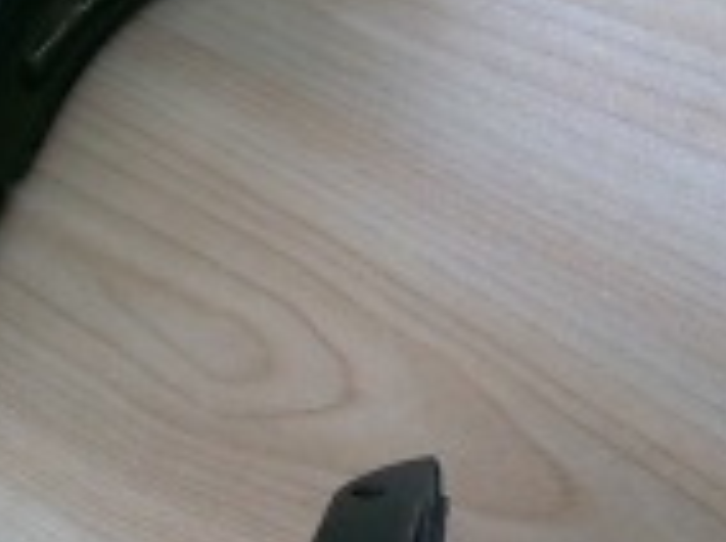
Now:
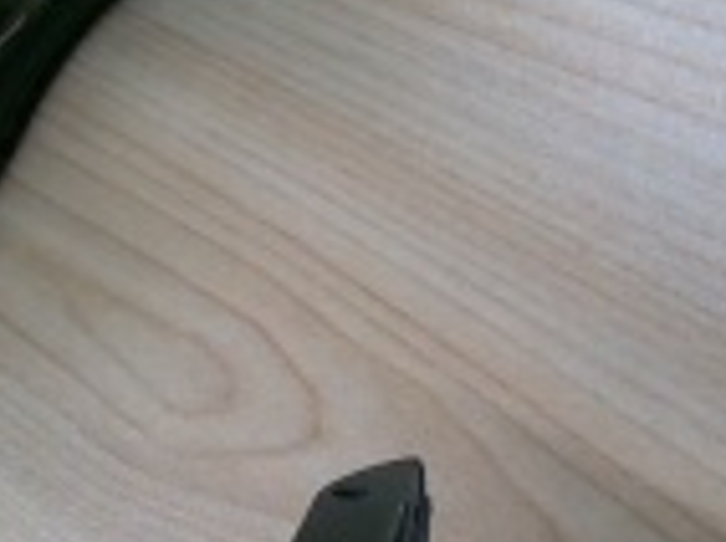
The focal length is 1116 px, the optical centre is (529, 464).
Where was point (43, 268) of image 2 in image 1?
[78, 253]
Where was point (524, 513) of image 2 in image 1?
[533, 458]
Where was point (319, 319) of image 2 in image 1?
[345, 299]
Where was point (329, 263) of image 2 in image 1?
[352, 251]
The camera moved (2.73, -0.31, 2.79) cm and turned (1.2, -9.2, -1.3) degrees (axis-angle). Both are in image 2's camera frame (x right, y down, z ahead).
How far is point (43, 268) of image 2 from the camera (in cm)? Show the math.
Match in image 1: (78, 253)
Lens distortion: small
With the camera's turn undone = (78, 253) rotated by (-1.2, 9.2, 1.3) degrees = (281, 279)
Shift in x = 281 - 43 = 238 px
Pixels from centre = 281 - 529 = -248 px
Depth = (focal length × move right - pixels from centre × move ahead) / shift = (1116 × 2.73 - (-248) × 2.79) / 238 = (3046.68 - (-691.92)) / 238 = 3738.6 / 238 = 15.7 cm
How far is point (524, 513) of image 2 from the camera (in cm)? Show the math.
Match in image 1: (533, 458)
Lens distortion: small
With the camera's turn undone = (533, 458) rotated by (-1.2, 9.2, 1.3) degrees = (714, 484)
Shift in x = 714 - 524 = 190 px
Pixels from centre = 714 - 529 = 185 px
Depth = (focal length × move right - pixels from centre × move ahead) / shift = (1116 × 2.73 - 185 × 2.79) / 190 = (3046.68 - 516.15) / 190 = 2530.53 / 190 = 13.3 cm
